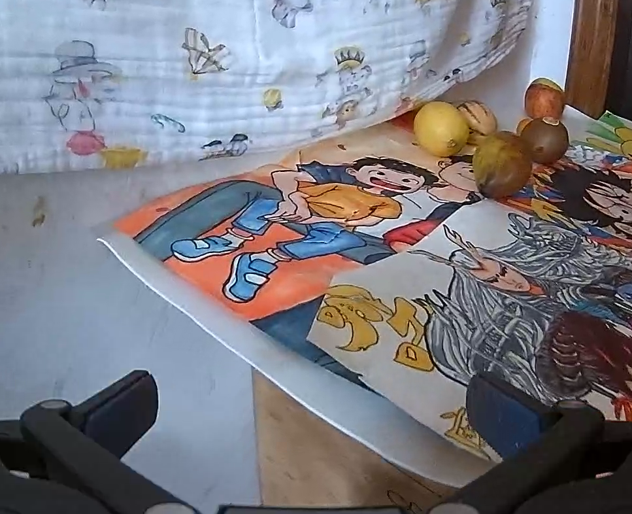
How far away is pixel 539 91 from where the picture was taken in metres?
0.64

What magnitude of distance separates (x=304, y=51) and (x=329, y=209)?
11.6 cm

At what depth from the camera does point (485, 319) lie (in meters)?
0.23

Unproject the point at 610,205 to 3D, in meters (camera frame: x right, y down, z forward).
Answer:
(0.276, -0.049, 0.393)

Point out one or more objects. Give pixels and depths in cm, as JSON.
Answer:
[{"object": "white patterned cloth", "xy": [112, 0], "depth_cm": 22.2}, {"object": "brownish pear-like fruit", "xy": [501, 174], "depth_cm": 36.0}, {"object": "brown round fruit", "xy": [545, 139], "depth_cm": 45.7}, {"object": "yellow lemon", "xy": [440, 128], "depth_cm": 44.4}]

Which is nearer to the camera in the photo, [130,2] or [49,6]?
[49,6]

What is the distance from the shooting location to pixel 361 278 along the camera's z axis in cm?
25.2

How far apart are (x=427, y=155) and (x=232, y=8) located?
0.26 metres

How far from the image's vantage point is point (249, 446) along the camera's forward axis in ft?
1.74

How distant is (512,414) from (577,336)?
5.41 inches

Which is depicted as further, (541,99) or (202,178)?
(541,99)

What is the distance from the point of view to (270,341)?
0.22m

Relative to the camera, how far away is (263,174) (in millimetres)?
386

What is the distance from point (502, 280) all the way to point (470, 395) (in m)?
0.16

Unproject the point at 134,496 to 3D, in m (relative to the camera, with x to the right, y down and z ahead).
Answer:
(-0.027, 0.036, 0.063)

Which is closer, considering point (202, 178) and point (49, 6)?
point (49, 6)

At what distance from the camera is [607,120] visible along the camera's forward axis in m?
0.66

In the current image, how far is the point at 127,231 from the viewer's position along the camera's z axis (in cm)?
29.2
